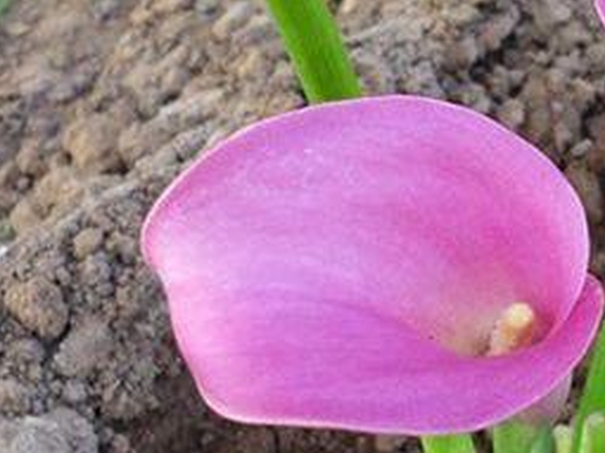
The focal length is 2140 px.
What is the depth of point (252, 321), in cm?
30.3
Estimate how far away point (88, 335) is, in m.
0.435
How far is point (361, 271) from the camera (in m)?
0.318
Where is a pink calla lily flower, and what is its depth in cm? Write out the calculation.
Pixel: (376, 269)
Edge pixels: (143, 250), (599, 288)
Apparent span = sqrt((599 - 143)**2 + (288 - 250)**2) = 458 px
Physical span ~ 6.7 cm
Depth = focal length * physical span / apparent span = 2140 * 6.7 / 458 = 31.3 cm
